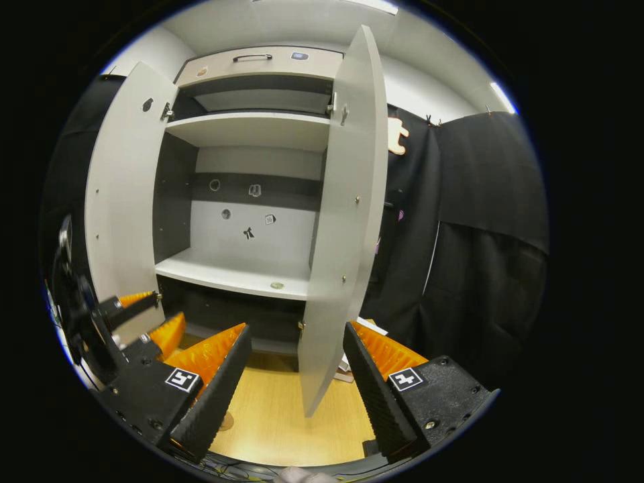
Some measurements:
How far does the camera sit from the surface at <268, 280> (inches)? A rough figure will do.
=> 21 inches.
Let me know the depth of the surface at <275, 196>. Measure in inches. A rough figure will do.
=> 27 inches.
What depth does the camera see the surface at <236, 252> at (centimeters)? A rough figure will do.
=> 72 centimeters.
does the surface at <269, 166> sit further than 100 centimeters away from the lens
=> No.
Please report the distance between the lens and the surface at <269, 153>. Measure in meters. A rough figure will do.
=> 0.64 meters.
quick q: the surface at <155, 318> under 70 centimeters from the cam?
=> Yes.
